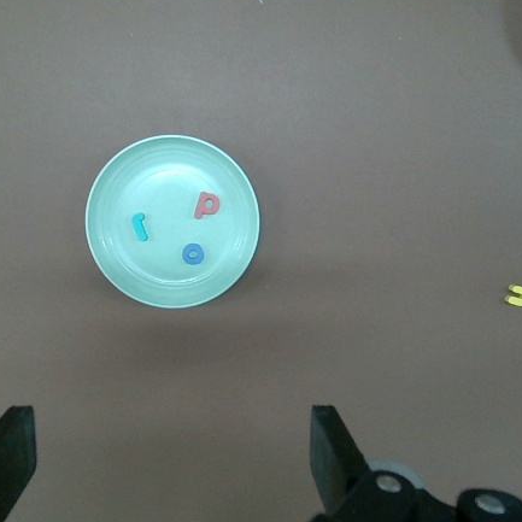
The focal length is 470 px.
Give the sideways, vertical and forward/back distances from the fingertips to the round pale mint-green plate seen at (x=158, y=176). (in cm) A rough figure will do. Write numbers in words.
Answer: left: four centimetres, up: ten centimetres, forward: thirty-nine centimetres
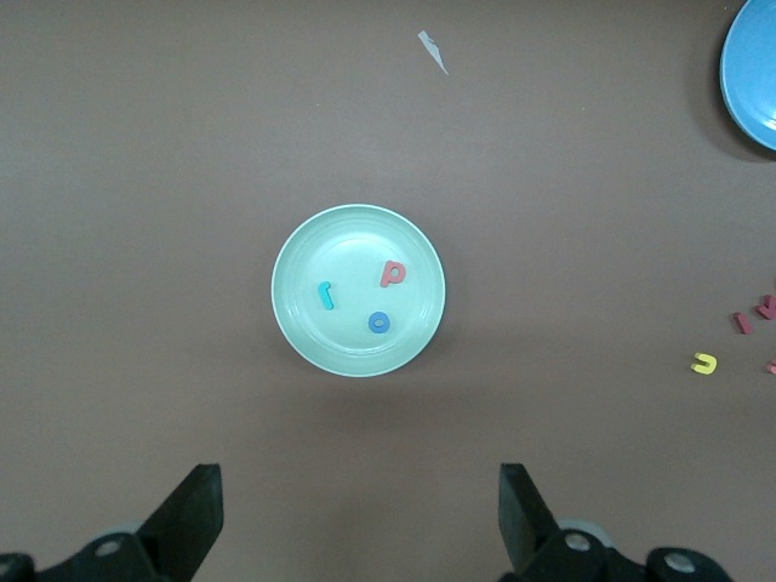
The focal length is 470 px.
Give the sideways, vertical and forward/back distances from the fingertips to the round pale mint-green plate seen at (x=343, y=247). (in cm) A rough figure will do. Write numbers in words.
Answer: left: five centimetres, up: eight centimetres, forward: thirty-nine centimetres
